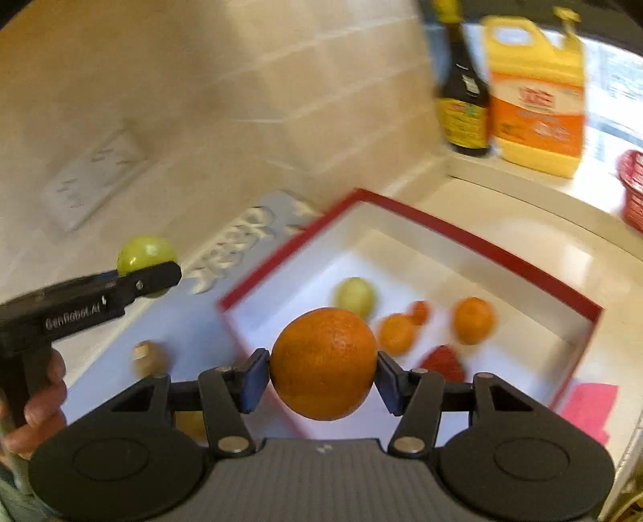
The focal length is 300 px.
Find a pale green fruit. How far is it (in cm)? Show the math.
Location: (355, 297)
Endpoints: (336, 286), (377, 305)
Size in the image = √((377 - 336)² + (305 - 286)²) = 45 px
Physical size ≈ 4.3 cm
Depth = focal length · physical size / size in the image = 300 · 4.3 / 45 = 28.7 cm
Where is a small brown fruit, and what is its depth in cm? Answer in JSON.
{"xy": [149, 357], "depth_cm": 35.5}
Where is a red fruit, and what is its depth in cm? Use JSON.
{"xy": [441, 361], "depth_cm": 21.1}
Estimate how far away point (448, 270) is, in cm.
30.6
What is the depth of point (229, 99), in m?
0.399
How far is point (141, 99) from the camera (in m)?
0.334
